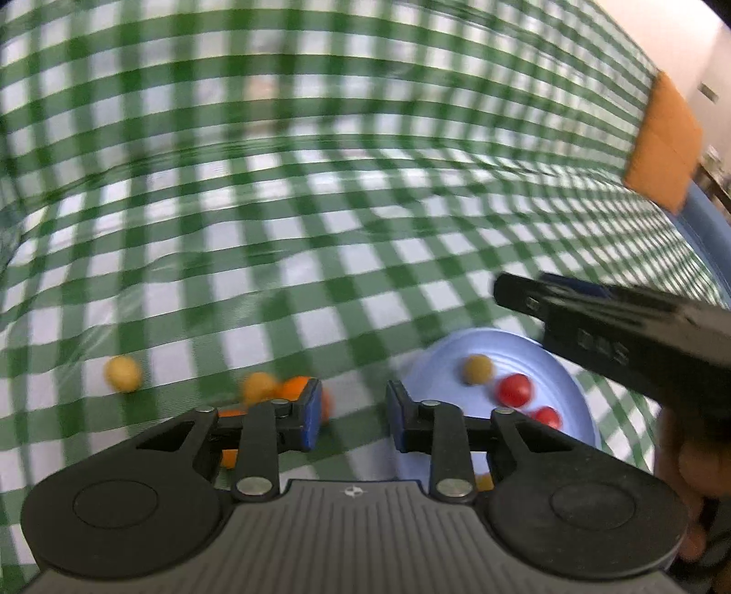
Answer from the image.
The spot at column 385, row 287 is at a depth of 31 cm.
The spot at column 428, row 295 and the spot at column 357, row 149 sit about 24 cm from each other.
In the comparison between the spot at column 357, row 149 and the spot at column 309, row 360, the closer to the camera is the spot at column 309, row 360.
